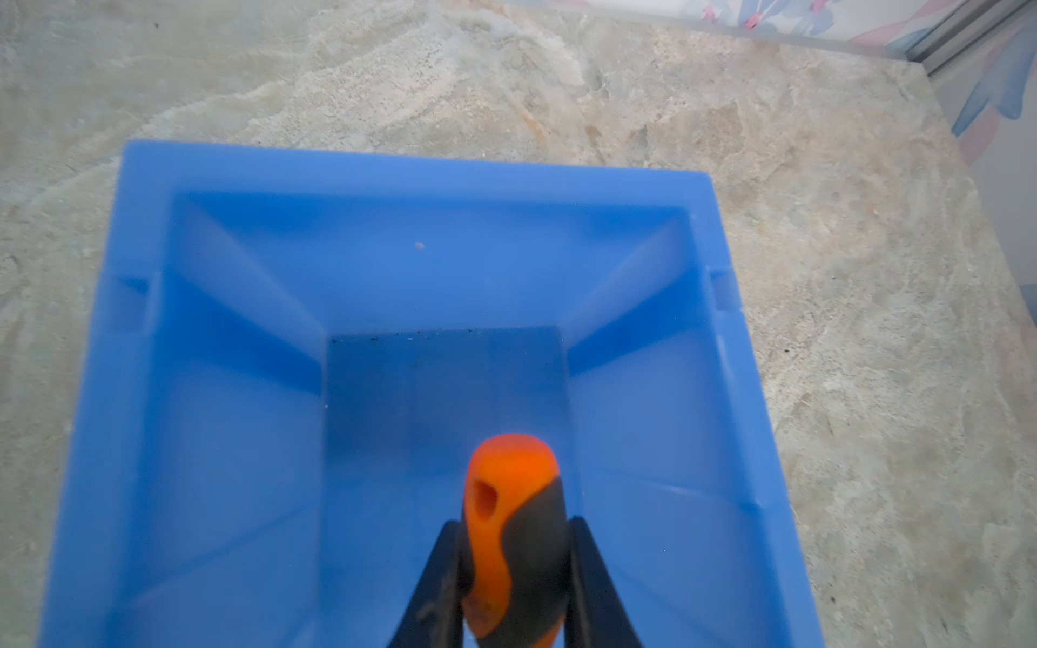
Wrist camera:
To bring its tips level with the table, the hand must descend 4 inches.
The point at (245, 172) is 4 inches above the table.
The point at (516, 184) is 4 inches above the table.
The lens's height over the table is 8 inches.
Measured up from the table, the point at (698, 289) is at 4 inches.
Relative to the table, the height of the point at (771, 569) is 4 inches.
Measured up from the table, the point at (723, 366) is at 4 inches.
